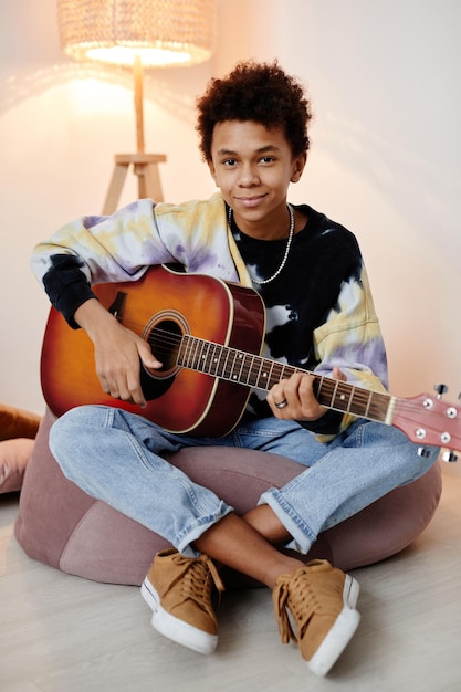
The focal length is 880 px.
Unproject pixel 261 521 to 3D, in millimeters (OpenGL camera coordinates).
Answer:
(54, -305, -1523)

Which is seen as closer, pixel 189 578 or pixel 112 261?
pixel 189 578

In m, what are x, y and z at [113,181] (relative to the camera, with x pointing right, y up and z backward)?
(-0.34, 0.48, -2.58)

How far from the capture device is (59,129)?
2.80 metres

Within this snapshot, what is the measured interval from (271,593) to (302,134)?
0.88 metres

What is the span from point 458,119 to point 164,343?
105 centimetres

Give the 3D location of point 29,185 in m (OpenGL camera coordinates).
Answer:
(-0.63, 0.51, -2.76)

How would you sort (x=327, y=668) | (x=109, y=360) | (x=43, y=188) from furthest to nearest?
(x=43, y=188) → (x=109, y=360) → (x=327, y=668)

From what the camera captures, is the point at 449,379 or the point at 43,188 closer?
the point at 449,379

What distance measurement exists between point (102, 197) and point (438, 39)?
122 centimetres

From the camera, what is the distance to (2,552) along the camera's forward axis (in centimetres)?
177

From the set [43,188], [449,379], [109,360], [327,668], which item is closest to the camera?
[327,668]

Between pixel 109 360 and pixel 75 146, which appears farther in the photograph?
pixel 75 146

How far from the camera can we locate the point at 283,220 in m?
1.75

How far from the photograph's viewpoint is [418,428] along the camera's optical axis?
1.33m

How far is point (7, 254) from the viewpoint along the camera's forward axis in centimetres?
276

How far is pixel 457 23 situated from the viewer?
2.18m

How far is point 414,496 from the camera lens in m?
1.74

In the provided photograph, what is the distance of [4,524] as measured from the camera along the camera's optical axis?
76.3 inches

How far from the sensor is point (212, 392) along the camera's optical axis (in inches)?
62.9

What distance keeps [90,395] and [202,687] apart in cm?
68

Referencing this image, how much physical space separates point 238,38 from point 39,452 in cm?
166

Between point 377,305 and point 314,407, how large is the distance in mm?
1145
